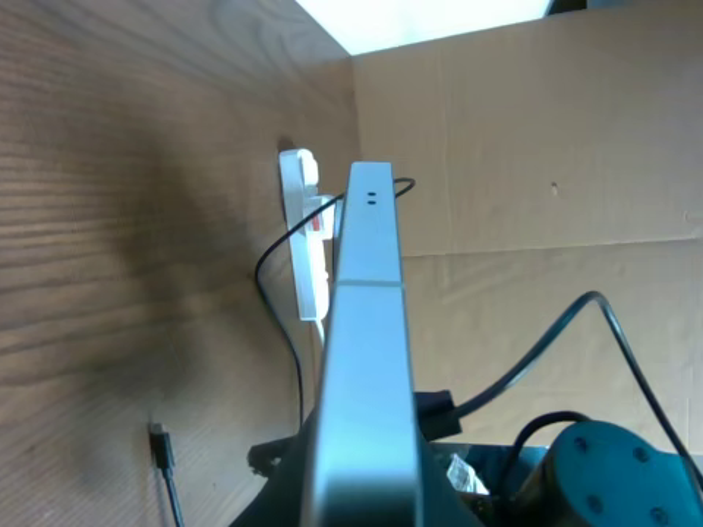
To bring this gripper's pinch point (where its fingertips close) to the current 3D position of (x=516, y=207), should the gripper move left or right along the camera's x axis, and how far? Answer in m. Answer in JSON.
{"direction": "right", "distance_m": 0.317}

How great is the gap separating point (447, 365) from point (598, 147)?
1.685ft

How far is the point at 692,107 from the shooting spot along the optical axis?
31.63 inches

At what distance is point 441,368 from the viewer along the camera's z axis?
101.0 cm

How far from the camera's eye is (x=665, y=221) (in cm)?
84.7

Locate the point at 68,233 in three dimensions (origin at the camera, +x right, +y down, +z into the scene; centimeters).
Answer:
(-15.6, -1.7, 26.1)

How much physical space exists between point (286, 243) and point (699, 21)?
0.787 metres

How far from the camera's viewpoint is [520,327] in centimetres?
95.0

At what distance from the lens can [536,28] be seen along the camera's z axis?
847 millimetres

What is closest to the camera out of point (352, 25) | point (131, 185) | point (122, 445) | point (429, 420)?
point (429, 420)

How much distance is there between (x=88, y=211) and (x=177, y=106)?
0.437ft

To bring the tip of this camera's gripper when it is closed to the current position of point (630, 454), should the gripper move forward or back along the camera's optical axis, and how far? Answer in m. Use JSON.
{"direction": "forward", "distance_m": 0.118}

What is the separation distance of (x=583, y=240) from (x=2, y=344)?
35.52 inches

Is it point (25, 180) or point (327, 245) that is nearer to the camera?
point (25, 180)

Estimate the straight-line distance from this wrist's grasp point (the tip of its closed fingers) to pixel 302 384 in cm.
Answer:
51.1

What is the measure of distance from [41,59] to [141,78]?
3.28 inches

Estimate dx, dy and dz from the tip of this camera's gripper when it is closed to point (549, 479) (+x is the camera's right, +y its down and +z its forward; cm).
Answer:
(8.7, 6.0, 11.0)

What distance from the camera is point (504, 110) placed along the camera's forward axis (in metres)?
0.886

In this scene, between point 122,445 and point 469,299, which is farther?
point 469,299

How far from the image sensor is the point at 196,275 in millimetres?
381

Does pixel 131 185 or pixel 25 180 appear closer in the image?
pixel 25 180

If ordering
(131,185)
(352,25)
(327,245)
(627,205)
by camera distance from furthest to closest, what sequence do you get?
1. (627,205)
2. (352,25)
3. (327,245)
4. (131,185)

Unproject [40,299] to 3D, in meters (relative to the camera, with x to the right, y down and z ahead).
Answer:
(-0.159, 0.018, 0.242)

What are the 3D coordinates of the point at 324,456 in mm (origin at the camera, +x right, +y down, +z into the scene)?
(-4, 26, 63)

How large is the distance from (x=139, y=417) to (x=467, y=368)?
79.4cm

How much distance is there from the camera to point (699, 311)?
859mm

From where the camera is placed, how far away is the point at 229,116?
0.450 meters
